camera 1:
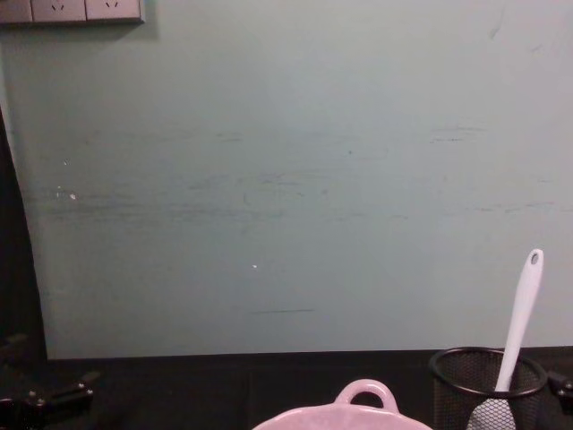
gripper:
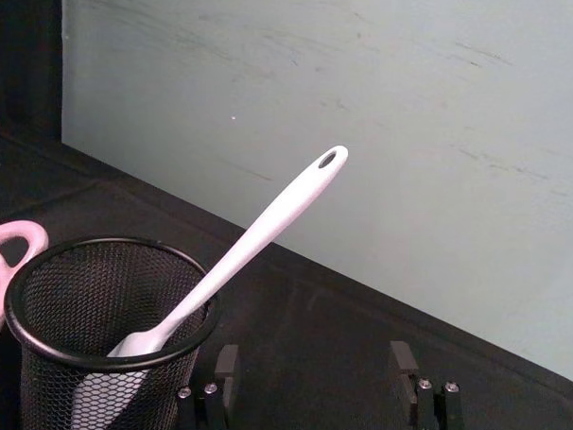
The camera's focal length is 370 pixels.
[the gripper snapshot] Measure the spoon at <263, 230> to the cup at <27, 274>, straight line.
10.9 centimeters

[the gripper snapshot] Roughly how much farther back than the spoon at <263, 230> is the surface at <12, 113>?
59.2 centimeters

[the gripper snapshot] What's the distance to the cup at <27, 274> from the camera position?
16.8 centimeters

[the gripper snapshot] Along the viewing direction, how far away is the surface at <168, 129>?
77.9 centimeters

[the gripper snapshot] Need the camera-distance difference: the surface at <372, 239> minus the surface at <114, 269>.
52.4 centimeters

